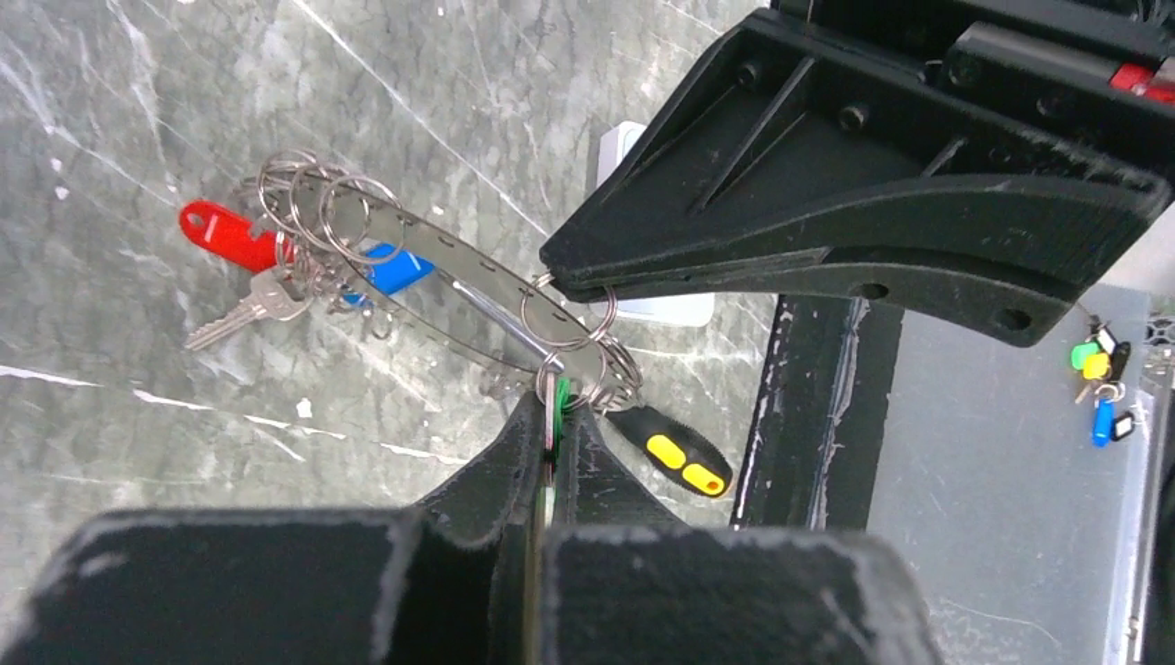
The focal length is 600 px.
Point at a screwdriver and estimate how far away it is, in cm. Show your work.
Position in the image: (679, 450)
Edges: (655, 465), (688, 427)
Size in pixels = √((688 - 655)² + (465 - 427)²) = 50 px
True size ≈ 2.7 cm
Depth = focal length · true size / size in pixels = 600 · 2.7 / 50 = 32.4 cm
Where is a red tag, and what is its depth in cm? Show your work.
Position in the image: (214, 227)
Edges: (219, 256), (239, 216)
Size in pixels = √((239 - 219)² + (256 - 216)²) = 45 px
True size ≈ 1.8 cm
Depth = focal length · true size / size in pixels = 600 · 1.8 / 45 = 24.0 cm
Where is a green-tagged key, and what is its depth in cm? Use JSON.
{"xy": [1082, 349], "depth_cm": 56.1}
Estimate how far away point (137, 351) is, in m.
0.238
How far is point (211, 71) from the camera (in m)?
0.250
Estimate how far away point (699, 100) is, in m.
0.154
